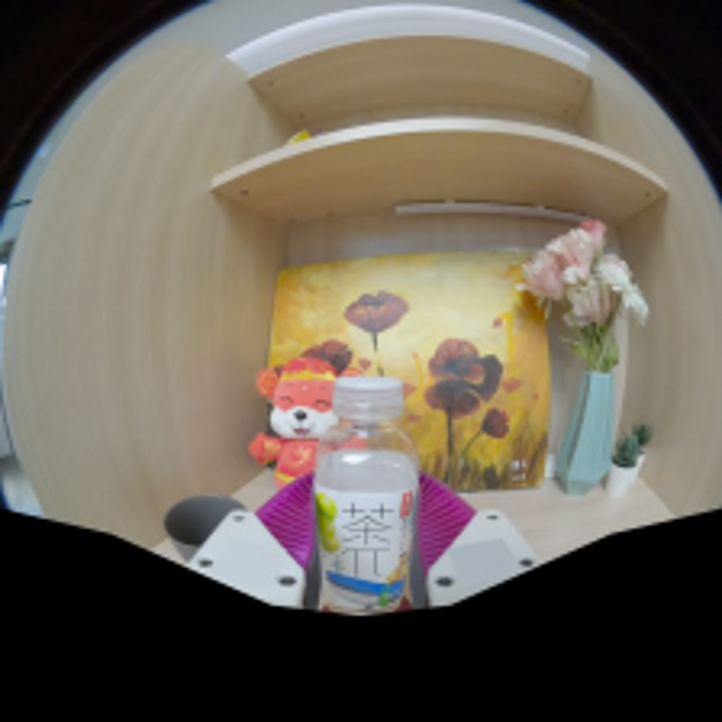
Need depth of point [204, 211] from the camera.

Around 0.33 m.

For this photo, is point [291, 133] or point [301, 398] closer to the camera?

That's point [301, 398].

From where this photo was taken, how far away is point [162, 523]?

Depth: 0.25 m.

